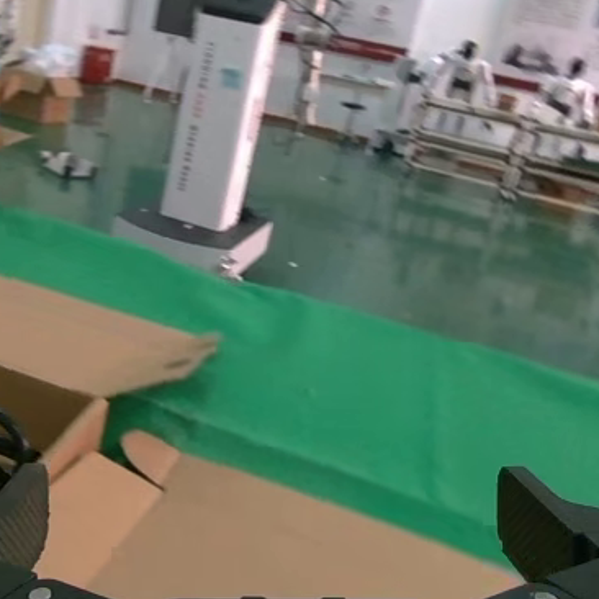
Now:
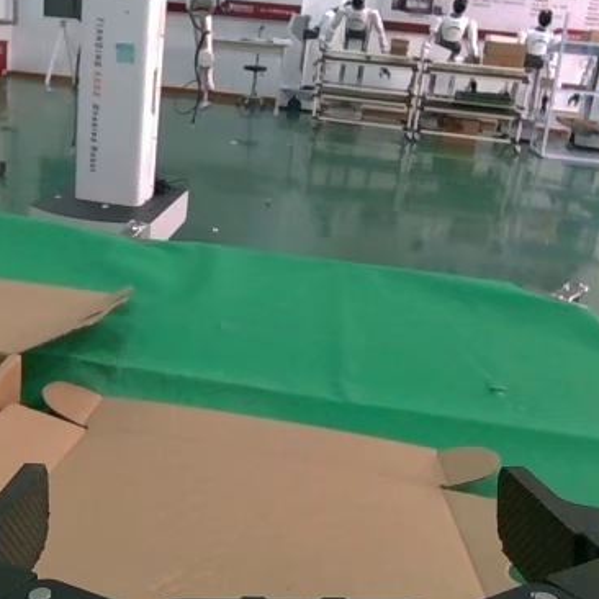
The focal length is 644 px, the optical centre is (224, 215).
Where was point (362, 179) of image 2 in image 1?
[448, 232]
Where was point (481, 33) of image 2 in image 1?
[597, 99]
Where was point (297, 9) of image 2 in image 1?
[403, 51]
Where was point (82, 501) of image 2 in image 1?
[153, 579]
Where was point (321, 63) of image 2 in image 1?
[421, 108]
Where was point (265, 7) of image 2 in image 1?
[373, 46]
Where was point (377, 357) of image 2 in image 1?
[474, 456]
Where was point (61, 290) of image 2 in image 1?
[148, 324]
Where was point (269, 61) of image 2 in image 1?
[368, 100]
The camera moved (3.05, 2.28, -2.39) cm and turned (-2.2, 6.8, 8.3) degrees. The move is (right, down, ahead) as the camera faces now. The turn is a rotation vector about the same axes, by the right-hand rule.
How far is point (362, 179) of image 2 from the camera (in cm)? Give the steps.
Same point in image 1: (448, 232)
Lens distortion: small
Without the rotation = (448, 232) rotated by (2.2, -6.8, -8.3) degrees = (364, 181)
Disparity in x = 364 − 362 = 2 px, too small to triangulate
Depth ≈ 466.0 cm
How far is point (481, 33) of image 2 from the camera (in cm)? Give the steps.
Same point in image 1: (597, 99)
Lens distortion: small
Without the rotation = (597, 99) rotated by (2.2, -6.8, -8.3) degrees = (483, 36)
Disparity in y = 36 − 33 = 3 px, too small to triangulate
Depth ≈ 632.4 cm
